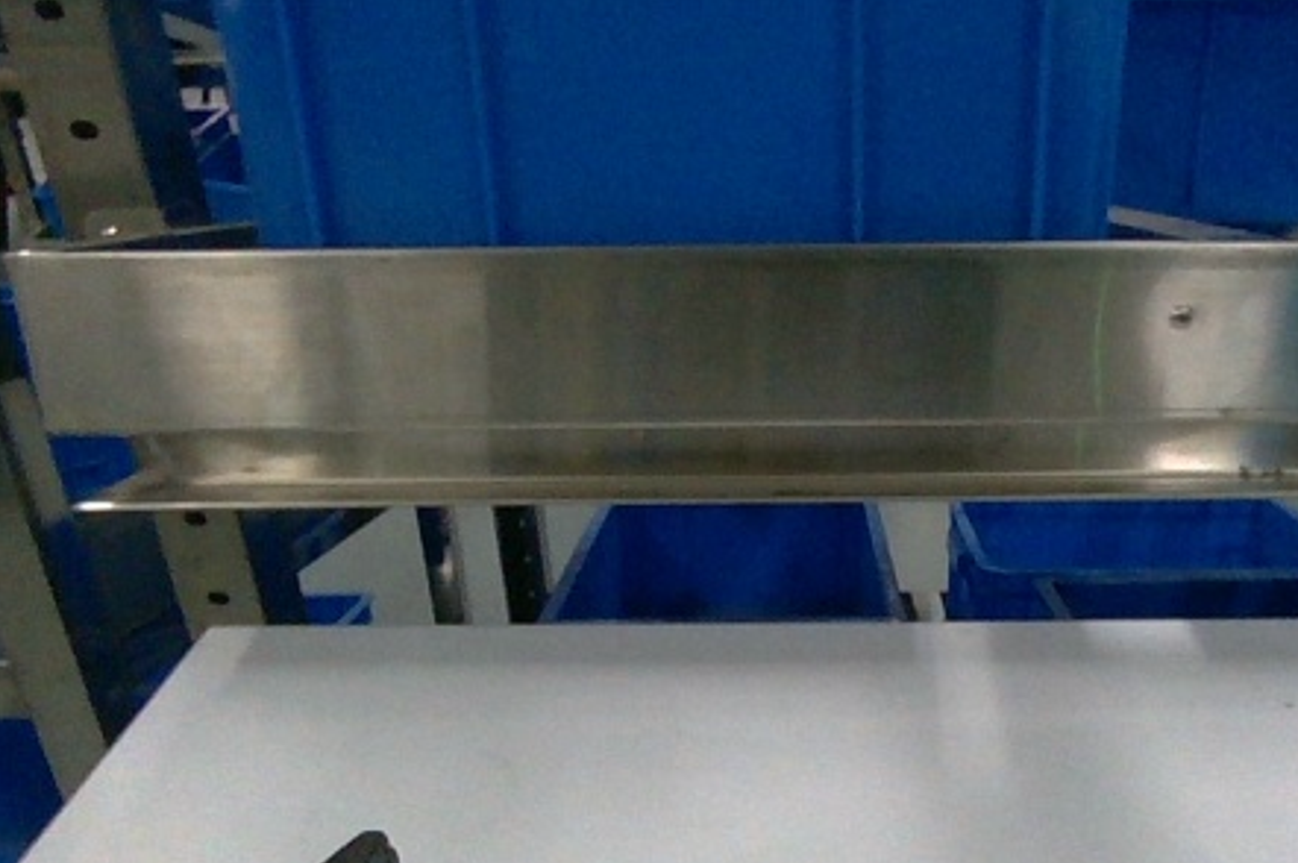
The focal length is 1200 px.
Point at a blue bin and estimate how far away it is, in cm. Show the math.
Location: (480, 60)
Opposite edges: (230, 61), (1120, 61)
Size in pixels = 1120 − 230 = 890 px
Actual size ≈ 31.7 cm
Distance from the camera = focal length × actual size / size in pixels = 1200 × 31.7 / 890 = 42.7 cm
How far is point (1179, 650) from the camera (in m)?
0.533
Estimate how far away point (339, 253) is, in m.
0.431
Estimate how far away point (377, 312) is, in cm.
44.0
